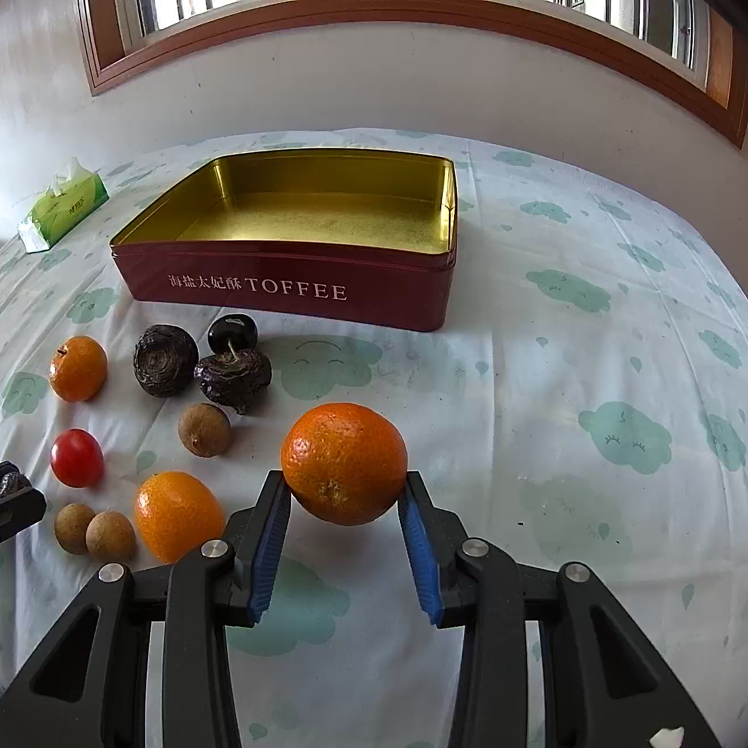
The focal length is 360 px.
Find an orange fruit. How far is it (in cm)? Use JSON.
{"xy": [343, 455], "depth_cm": 10.3}
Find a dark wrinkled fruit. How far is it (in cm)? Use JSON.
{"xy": [164, 351], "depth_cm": 16.8}
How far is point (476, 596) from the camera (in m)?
0.063
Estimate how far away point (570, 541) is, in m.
0.123
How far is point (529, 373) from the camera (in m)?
0.175
